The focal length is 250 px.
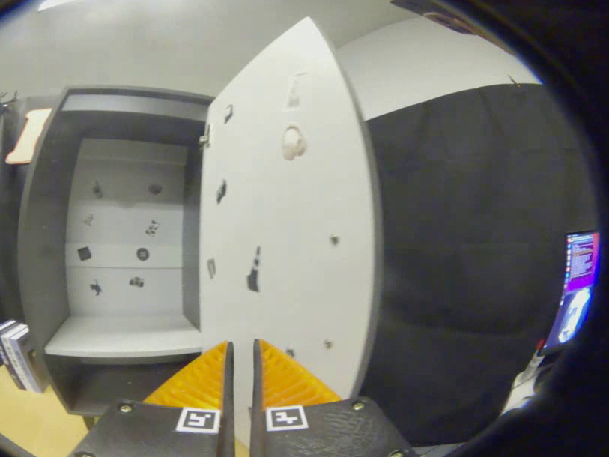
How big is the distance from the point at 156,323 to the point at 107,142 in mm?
622

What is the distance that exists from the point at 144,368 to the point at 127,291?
28.1cm

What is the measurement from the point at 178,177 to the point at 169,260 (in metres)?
0.296

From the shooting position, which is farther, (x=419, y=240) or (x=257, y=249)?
(x=419, y=240)

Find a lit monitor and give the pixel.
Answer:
(579,282)

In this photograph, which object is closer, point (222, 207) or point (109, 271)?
point (222, 207)

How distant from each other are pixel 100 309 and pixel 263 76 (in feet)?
2.409

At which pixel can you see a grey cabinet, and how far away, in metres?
(49, 215), 0.306 metres

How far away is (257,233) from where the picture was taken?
0.279m

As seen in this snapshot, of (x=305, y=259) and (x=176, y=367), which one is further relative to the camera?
(x=176, y=367)

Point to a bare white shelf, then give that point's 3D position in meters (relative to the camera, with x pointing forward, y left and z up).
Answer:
[120,336], at (0.365, 0.379, -0.266)

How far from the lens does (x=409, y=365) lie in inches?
31.47

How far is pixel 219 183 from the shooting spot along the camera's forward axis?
37.2cm

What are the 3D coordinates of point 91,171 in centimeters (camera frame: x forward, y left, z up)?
(47.9, 57.9, 20.8)

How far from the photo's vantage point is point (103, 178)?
0.508m

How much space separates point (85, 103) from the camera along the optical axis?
0.901 feet

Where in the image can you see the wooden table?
(23, 417)

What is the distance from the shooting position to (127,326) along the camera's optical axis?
43.5 centimetres

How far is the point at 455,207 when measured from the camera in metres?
0.797

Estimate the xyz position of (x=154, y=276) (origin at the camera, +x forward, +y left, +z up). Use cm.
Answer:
(59.2, 42.1, -15.3)

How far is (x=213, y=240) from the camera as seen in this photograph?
1.227 ft
